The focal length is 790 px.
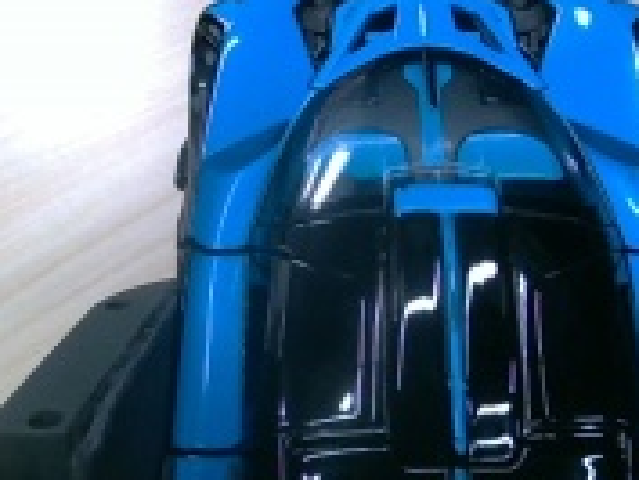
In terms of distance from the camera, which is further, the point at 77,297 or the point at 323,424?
the point at 77,297

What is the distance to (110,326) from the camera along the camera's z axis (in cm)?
8.3

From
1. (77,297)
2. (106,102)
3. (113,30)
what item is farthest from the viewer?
(113,30)

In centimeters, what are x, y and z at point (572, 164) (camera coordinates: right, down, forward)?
(2.9, -0.9, 8.8)

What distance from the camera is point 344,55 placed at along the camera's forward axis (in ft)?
0.32

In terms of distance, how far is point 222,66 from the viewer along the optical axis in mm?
100

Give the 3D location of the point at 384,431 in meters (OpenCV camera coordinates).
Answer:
(0.006, 0.019, 0.076)

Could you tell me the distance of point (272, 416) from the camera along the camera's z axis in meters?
0.08

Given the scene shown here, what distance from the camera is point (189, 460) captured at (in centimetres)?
8.2

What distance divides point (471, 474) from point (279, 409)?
20 mm

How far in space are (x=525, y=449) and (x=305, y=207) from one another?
0.04 meters

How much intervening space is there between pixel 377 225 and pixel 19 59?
269mm

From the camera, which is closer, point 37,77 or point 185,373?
point 185,373

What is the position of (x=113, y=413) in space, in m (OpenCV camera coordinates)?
(-0.018, 0.016, 0.070)

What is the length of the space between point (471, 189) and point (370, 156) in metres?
0.01

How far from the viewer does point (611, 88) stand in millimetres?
95

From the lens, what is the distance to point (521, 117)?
0.09 meters

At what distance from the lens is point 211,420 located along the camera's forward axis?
8.3cm

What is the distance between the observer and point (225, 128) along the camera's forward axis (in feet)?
0.32

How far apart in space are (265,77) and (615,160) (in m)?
0.04

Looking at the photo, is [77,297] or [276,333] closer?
[276,333]

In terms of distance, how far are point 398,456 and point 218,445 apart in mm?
19

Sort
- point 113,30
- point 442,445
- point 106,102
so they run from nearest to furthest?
point 442,445
point 106,102
point 113,30
